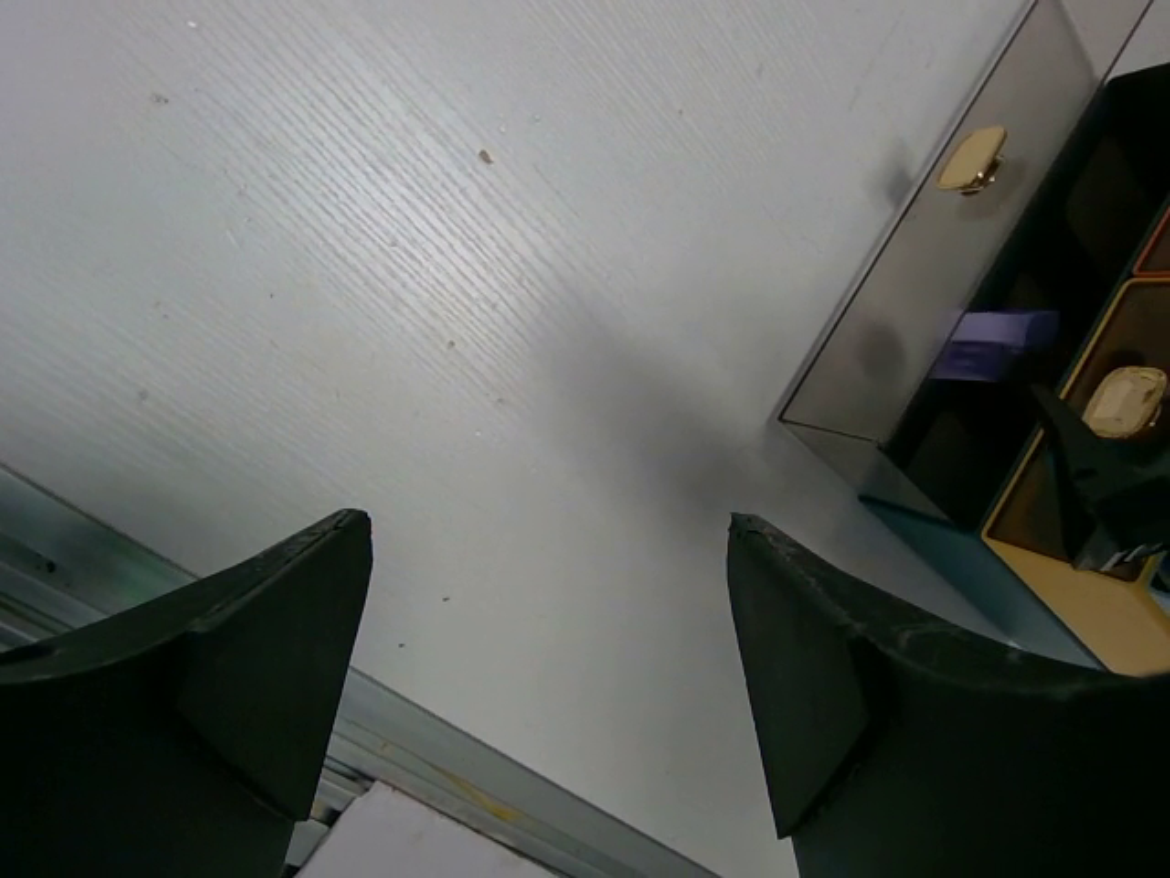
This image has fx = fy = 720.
**Question:** Would the gold handle at <969, 172> go between two walls 5 cm apart?
Options: Yes | No
**Answer:** Yes

**Question:** From this vantage point, how far off is the gold handle at <969, 172>?
Options: 68.3 cm | 18.8 cm | 130.0 cm | 35.9 cm
**Answer:** 35.9 cm

